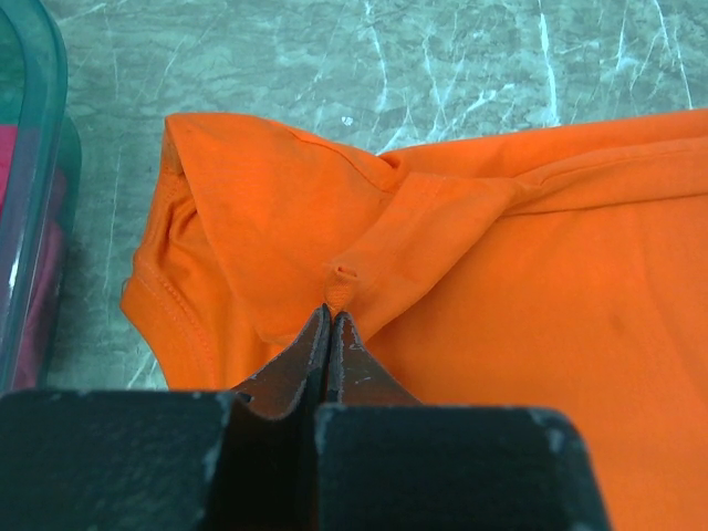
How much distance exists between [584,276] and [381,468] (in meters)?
0.292

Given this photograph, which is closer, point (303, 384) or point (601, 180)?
point (303, 384)

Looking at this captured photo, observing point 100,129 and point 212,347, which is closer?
point 212,347

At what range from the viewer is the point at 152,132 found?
269 mm

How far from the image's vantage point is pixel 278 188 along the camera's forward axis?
0.232m

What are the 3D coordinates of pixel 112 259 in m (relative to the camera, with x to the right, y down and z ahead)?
(-0.141, -0.005, 0.253)

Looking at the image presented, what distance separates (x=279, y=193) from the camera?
0.762 ft

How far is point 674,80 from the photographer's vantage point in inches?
12.63

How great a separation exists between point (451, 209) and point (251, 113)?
143 millimetres

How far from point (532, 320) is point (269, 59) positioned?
0.792 ft

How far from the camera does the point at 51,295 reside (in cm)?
22.4

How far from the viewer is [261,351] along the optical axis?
239 mm

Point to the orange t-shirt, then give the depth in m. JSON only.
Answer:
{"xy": [531, 288], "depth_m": 0.276}

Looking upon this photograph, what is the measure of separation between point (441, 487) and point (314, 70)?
0.985 ft

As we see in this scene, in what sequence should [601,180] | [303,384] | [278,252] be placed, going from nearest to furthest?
[303,384]
[278,252]
[601,180]

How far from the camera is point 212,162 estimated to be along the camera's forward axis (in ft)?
0.755

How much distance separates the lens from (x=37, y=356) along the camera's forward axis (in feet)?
0.697

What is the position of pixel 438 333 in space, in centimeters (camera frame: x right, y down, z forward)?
(5.2, 3.9, 26.2)
